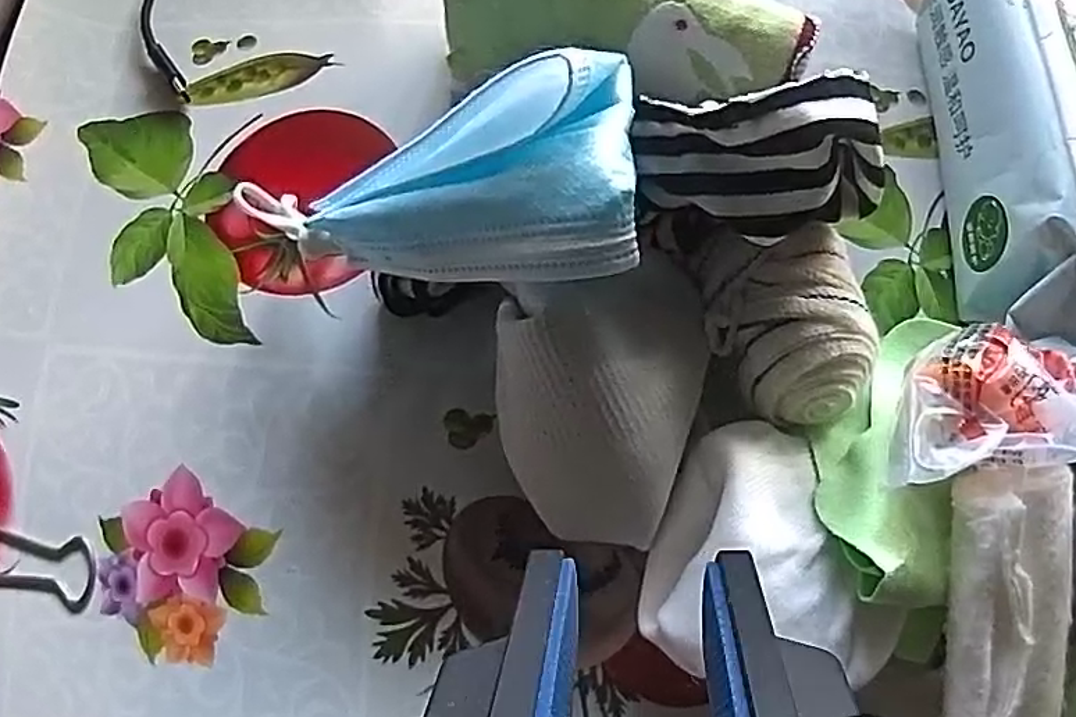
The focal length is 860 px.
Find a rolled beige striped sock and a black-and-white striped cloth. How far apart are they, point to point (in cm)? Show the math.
Rolled beige striped sock: pixel (798, 318), depth ≈ 20.8 cm
Black-and-white striped cloth: pixel (761, 153), depth ≈ 18.3 cm
Difference across the image ≈ 3.7 cm
Depth difference = 20.8 - 18.3 = 2.5 cm
Straight-line distance = √(difference across the image² + depth difference²) = √(3.7² + 2.5²) = 4.5 cm
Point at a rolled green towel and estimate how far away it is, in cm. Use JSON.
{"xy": [595, 6], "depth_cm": 23.4}
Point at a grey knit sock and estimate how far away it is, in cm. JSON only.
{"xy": [587, 402], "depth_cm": 20.2}
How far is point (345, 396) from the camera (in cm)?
24.0
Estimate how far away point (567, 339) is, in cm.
19.8
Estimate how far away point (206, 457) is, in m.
0.229
